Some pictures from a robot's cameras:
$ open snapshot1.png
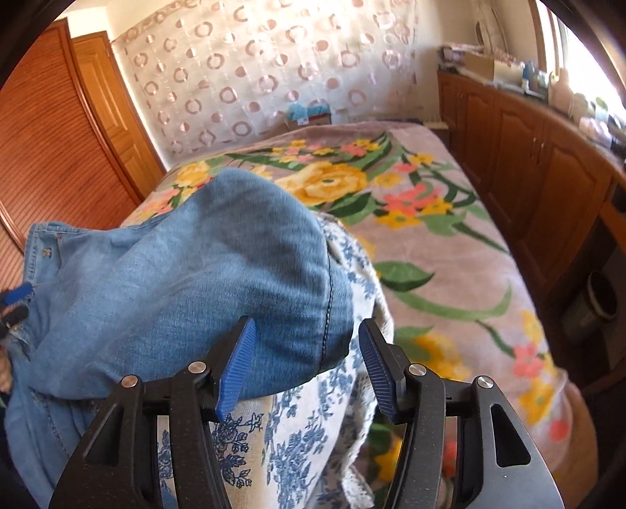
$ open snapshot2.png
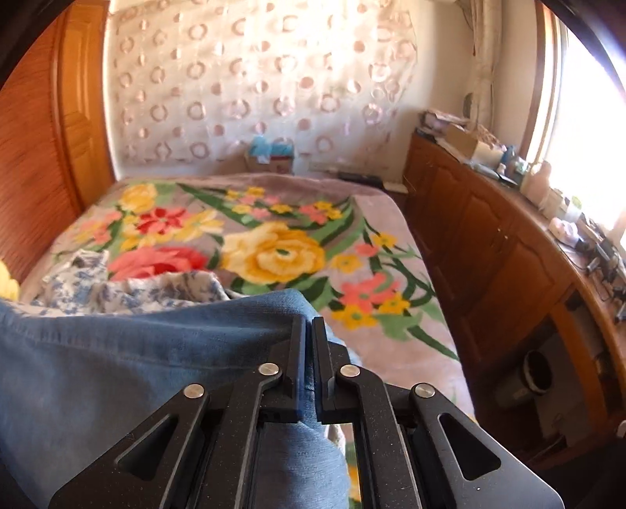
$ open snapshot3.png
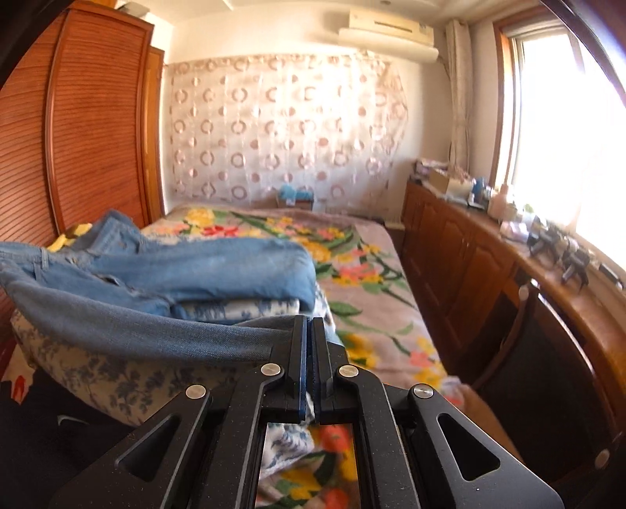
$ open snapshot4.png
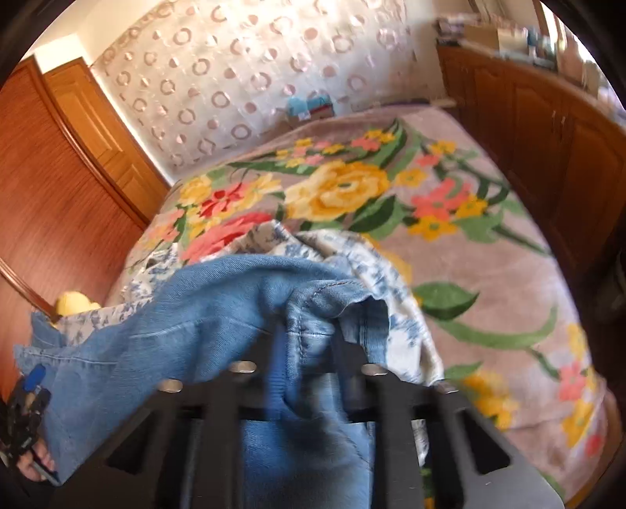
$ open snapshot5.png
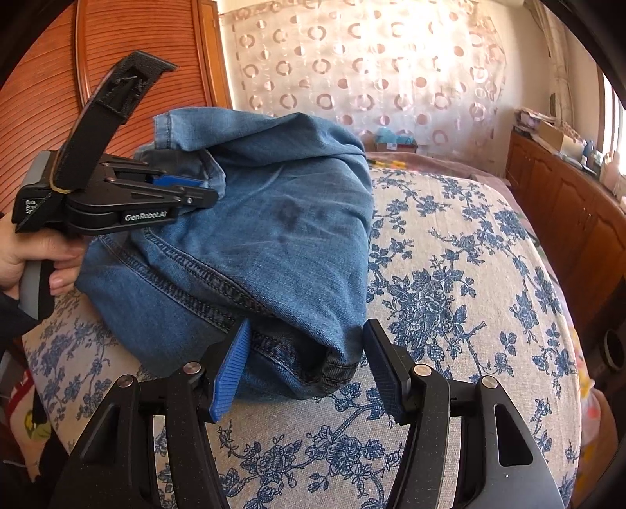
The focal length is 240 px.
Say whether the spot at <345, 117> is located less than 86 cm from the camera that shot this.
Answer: No.
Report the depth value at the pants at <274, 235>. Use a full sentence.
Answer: The distance between the camera and the pants at <274, 235> comes out to 16.7 cm.
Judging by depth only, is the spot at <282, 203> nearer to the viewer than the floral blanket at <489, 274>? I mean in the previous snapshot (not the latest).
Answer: No.
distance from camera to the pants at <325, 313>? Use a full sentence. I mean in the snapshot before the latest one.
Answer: The distance between the camera and the pants at <325, 313> comes out to 11.7 cm.
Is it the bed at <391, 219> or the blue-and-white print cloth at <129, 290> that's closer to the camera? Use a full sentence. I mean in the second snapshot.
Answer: The bed at <391, 219> and the blue-and-white print cloth at <129, 290> differ in depth, and the closer of them is the blue-and-white print cloth.
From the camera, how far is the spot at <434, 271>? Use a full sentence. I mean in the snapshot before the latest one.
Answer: The distance between the lens and the spot at <434, 271> is 40.2 cm.
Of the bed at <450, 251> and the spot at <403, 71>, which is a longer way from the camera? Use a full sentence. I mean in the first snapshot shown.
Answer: Between the bed at <450, 251> and the spot at <403, 71>, the object deeper in the scene is the spot at <403, 71>.
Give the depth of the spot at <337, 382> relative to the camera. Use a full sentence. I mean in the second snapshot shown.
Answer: The distance between the lens and the spot at <337, 382> is 7.3 cm.
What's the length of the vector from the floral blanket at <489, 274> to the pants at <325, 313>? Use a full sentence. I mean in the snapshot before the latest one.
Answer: The vector from the floral blanket at <489, 274> to the pants at <325, 313> has a length of 39.8 cm.
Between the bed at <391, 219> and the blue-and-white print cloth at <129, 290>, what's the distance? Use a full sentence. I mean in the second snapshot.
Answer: The direct distance between the bed at <391, 219> and the blue-and-white print cloth at <129, 290> works out to 92.8 cm.
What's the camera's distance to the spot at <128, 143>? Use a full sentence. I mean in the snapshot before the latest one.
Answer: Looking through the camera, the spot at <128, 143> is about 147.4 cm away.
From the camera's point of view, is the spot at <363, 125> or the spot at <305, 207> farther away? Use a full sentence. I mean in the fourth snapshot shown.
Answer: When the spot at <305, 207> and the spot at <363, 125> are compared by camera distance, the farther is the spot at <363, 125>.
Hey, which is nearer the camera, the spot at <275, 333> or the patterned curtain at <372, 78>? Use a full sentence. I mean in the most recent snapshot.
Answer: Between the spot at <275, 333> and the patterned curtain at <372, 78>, the one that comes first in depth is the spot at <275, 333>.
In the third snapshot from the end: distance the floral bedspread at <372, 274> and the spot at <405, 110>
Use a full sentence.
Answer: The real-world distance between the floral bedspread at <372, 274> and the spot at <405, 110> is approximately 169.0 cm.
